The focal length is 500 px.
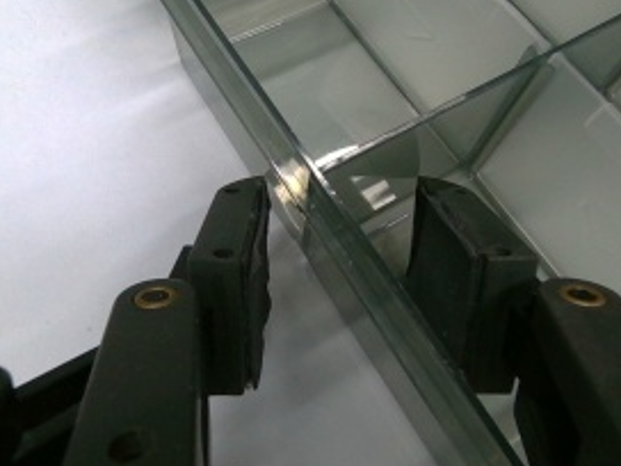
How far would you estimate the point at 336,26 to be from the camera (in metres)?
0.138

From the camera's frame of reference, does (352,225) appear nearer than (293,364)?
Yes

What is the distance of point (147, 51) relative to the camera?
131mm

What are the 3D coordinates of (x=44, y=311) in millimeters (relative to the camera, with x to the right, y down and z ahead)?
(-56, 17, 105)

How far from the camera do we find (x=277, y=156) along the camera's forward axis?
0.079 metres

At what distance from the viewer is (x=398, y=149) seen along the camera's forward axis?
82mm

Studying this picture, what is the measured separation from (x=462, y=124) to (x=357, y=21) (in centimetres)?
6.0

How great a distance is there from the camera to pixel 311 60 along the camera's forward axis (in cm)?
13.3

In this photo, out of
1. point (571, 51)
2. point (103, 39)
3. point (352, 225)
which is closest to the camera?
point (352, 225)

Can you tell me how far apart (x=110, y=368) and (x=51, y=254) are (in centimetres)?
6.6

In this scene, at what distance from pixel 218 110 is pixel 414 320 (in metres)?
0.080

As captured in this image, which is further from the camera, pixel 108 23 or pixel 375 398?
pixel 108 23

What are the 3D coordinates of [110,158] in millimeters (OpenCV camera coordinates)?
(-48, -18, 119)

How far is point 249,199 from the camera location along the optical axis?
88 mm

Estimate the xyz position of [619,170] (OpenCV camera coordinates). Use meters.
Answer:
(0.053, -0.011, 0.085)

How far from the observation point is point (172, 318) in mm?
62

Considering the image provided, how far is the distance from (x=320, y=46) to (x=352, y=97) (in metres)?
0.018

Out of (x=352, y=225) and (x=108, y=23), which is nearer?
(x=352, y=225)

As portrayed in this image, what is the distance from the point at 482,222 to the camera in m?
0.078

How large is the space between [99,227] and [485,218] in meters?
0.083

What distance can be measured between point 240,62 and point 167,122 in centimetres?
5.1

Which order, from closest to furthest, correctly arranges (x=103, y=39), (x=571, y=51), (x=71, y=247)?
(x=571, y=51) → (x=71, y=247) → (x=103, y=39)

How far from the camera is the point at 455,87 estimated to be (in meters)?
0.112
